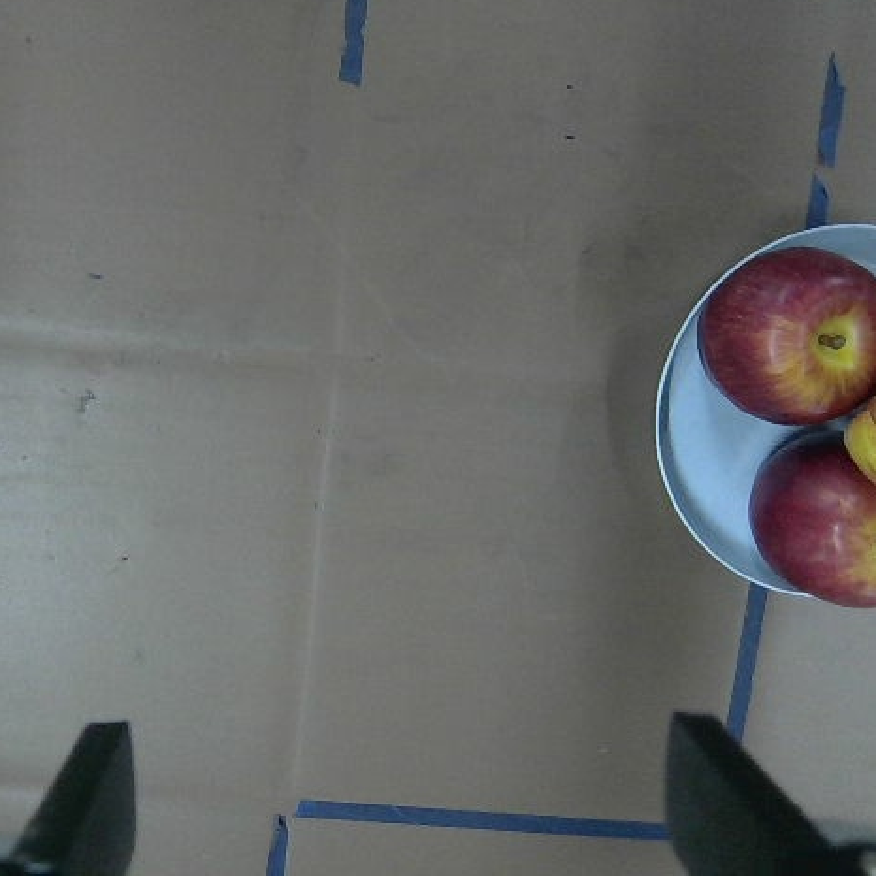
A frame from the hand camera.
Depth-wise, along the approach, the apple at (801, 328) lies in front of the fingers by 216 mm.
The side-to-side move that centers the gripper on the apple at (801, 328) is 184 mm to the right.
